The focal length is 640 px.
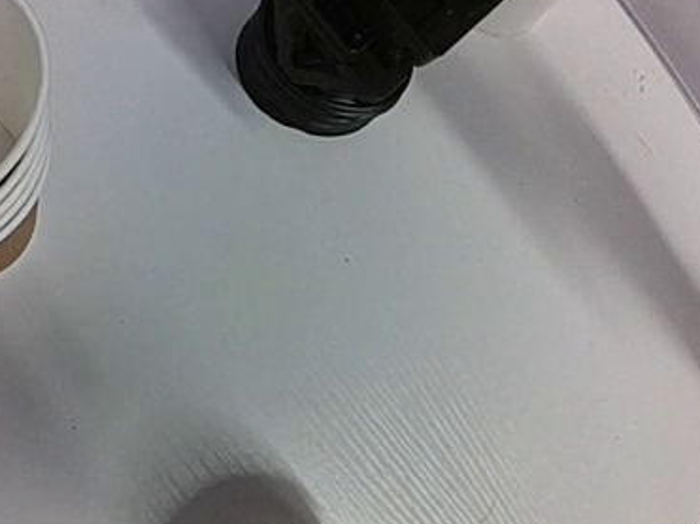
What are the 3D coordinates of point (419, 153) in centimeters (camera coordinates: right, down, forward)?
(4.2, -6.4, 37.6)

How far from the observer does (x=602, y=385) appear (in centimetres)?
39.0

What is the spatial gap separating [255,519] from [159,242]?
144 millimetres

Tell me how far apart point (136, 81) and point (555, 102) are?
28.4 cm

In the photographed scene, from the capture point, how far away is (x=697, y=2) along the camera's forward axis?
474 mm

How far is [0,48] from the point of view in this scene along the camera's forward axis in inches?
7.25

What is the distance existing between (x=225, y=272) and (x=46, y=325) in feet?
0.303

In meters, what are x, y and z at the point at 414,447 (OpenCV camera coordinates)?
(0.035, 0.098, 0.331)

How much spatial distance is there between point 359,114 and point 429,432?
172 mm

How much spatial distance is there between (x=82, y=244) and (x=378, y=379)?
166 mm

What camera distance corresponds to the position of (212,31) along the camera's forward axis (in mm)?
345

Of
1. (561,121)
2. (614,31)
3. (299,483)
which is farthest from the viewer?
(614,31)

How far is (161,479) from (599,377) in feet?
0.896

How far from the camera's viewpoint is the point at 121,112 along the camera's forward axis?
314 mm

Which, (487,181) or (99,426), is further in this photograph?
(487,181)

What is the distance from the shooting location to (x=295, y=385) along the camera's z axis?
31.5 cm

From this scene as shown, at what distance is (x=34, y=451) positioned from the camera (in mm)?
260

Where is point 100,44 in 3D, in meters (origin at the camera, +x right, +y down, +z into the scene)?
(-0.135, -0.119, 0.318)

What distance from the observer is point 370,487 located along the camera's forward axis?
1.039 feet

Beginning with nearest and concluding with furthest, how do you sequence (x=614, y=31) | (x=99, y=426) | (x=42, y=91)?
(x=42, y=91)
(x=99, y=426)
(x=614, y=31)

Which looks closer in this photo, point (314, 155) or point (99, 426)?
point (99, 426)

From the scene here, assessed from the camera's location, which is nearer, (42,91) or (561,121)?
(42,91)

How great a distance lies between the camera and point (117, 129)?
12.25 inches
